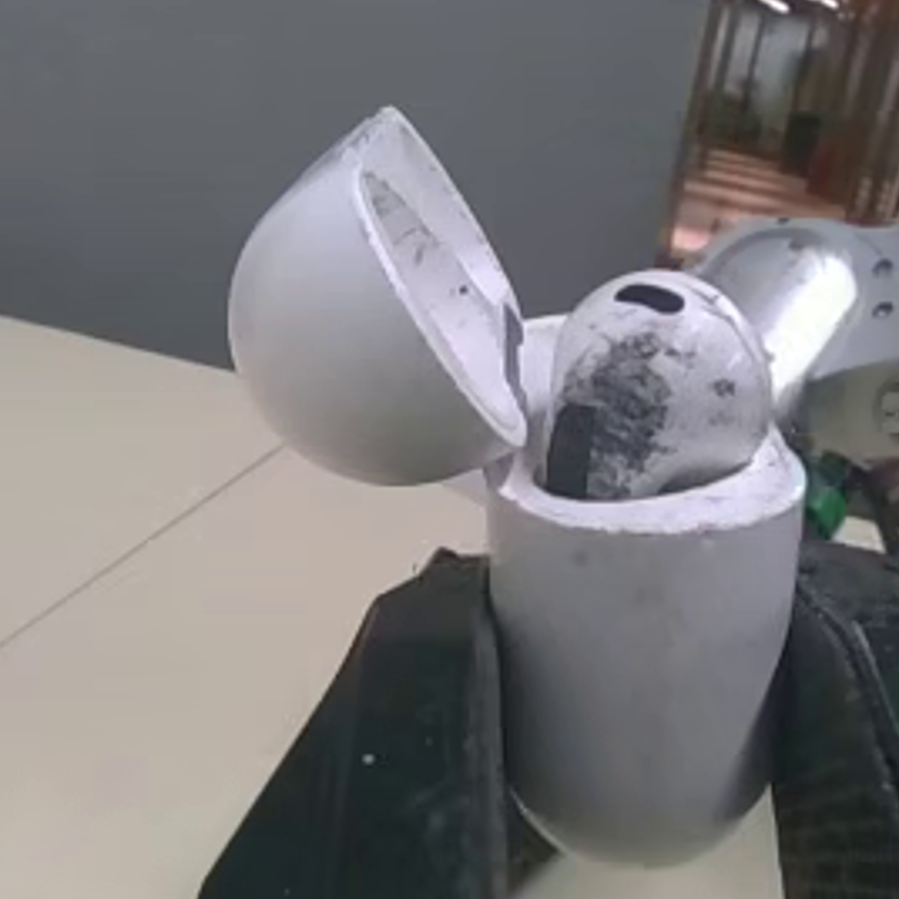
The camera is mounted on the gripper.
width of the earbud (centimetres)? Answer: 1.3 cm
